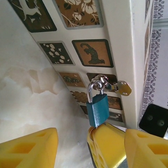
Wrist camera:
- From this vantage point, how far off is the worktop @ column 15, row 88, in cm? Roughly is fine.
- 11 centimetres
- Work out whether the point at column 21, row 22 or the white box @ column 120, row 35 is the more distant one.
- the point at column 21, row 22
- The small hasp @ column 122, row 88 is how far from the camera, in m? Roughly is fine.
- 0.12 metres
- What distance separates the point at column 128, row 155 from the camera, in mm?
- 85 millimetres
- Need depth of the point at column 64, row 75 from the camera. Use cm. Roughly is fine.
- 15 centimetres
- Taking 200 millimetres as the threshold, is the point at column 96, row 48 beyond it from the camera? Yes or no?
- no
